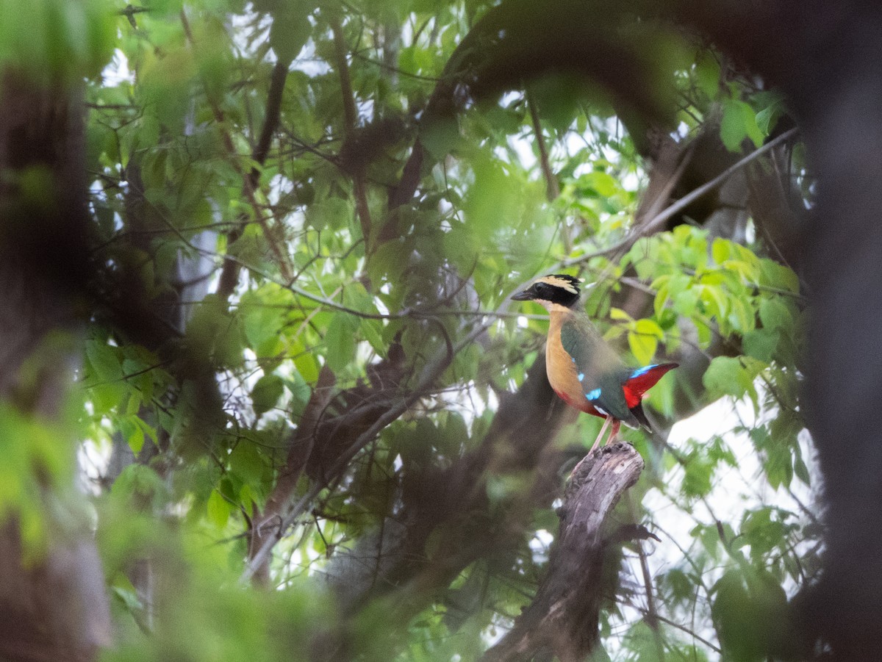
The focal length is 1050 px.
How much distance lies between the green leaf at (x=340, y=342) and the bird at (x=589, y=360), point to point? about 225 mm
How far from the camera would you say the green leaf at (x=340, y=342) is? about 958 mm
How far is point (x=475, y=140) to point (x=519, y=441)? about 303 mm
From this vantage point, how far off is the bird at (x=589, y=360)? about 939 mm
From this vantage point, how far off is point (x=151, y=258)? about 970 mm
